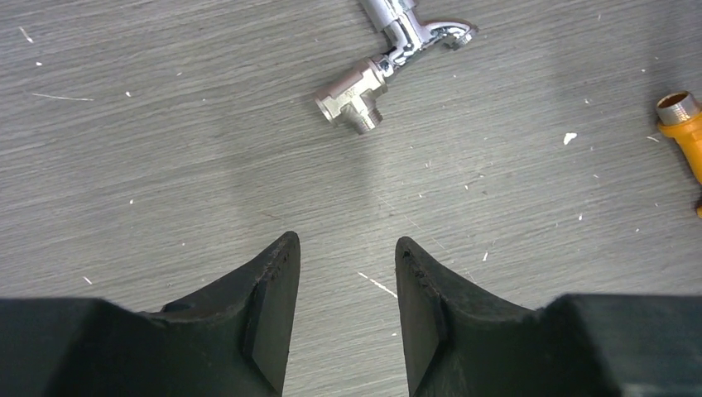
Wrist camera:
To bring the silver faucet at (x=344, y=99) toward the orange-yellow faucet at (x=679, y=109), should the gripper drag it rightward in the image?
yes

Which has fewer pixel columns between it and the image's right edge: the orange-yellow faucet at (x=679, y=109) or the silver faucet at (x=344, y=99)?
the orange-yellow faucet

